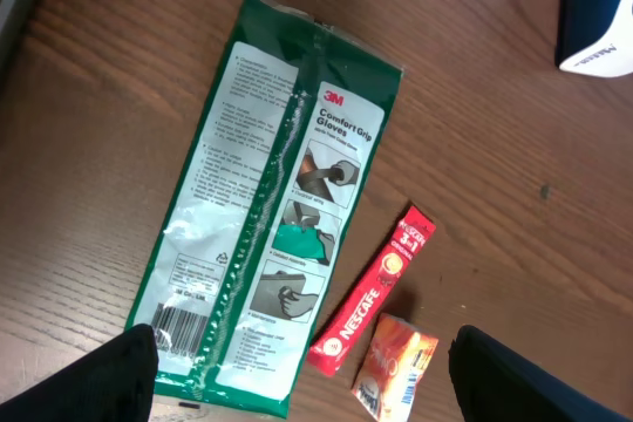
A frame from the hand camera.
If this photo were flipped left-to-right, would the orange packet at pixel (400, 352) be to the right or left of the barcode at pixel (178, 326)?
left
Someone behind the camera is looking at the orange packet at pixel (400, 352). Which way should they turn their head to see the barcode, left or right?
left
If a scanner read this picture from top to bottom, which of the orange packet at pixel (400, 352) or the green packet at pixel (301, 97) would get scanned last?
the orange packet
